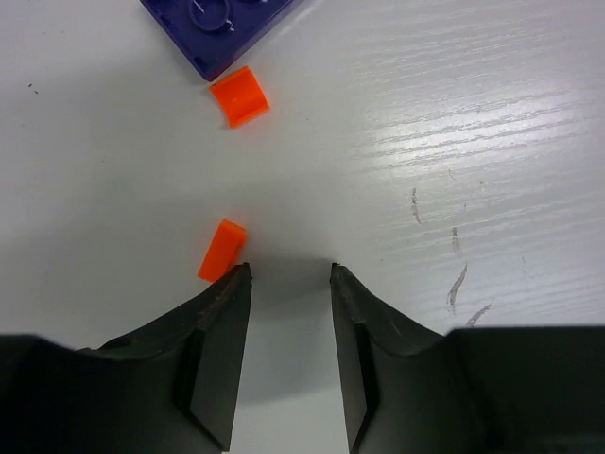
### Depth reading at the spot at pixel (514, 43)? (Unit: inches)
The camera is separated from the spot at pixel (514, 43) by 5.1 inches.

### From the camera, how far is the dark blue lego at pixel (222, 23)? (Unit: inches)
From the viewpoint of this photo, the dark blue lego at pixel (222, 23) is 4.7 inches away.

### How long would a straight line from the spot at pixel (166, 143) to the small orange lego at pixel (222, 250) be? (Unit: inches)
The small orange lego at pixel (222, 250) lies at a distance from the spot at pixel (166, 143) of about 1.8 inches.

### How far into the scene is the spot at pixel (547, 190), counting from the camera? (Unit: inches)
Relative to the camera, the spot at pixel (547, 190) sits at a depth of 5.6 inches.

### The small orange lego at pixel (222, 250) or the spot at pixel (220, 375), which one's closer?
Comparing the spot at pixel (220, 375) with the small orange lego at pixel (222, 250), the nearer to the camera is the spot at pixel (220, 375).

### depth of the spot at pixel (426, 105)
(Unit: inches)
The range from the camera to the spot at pixel (426, 105) is 5.3 inches.

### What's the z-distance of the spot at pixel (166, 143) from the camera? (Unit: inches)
Along the camera's viewing axis, the spot at pixel (166, 143) is 5.5 inches out.

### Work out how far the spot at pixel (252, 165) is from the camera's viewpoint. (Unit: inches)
In camera coordinates, the spot at pixel (252, 165) has a depth of 5.5 inches.

